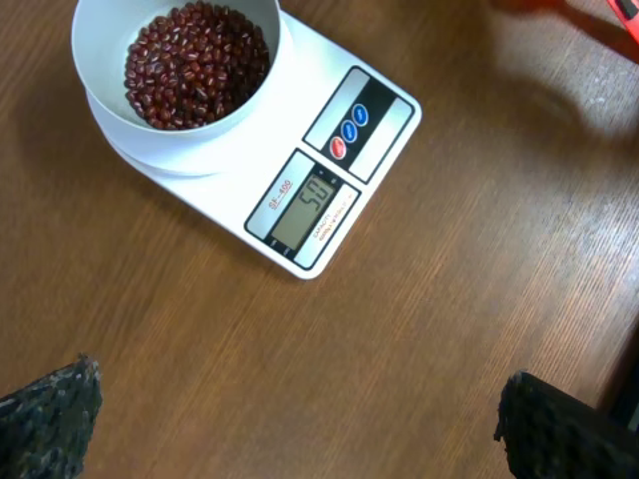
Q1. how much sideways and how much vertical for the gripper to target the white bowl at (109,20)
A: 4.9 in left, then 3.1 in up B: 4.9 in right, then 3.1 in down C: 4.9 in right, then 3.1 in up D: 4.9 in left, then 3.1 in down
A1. A: 4.9 in left, then 3.1 in up

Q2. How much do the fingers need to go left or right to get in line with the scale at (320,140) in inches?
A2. 0.4 in right

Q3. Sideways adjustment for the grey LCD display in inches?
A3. 0.5 in left

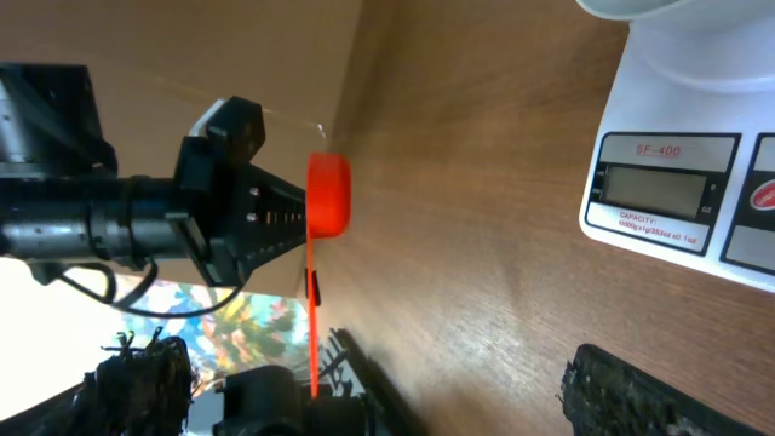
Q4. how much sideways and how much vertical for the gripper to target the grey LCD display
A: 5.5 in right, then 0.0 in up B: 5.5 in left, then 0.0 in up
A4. A: 5.5 in right, then 0.0 in up

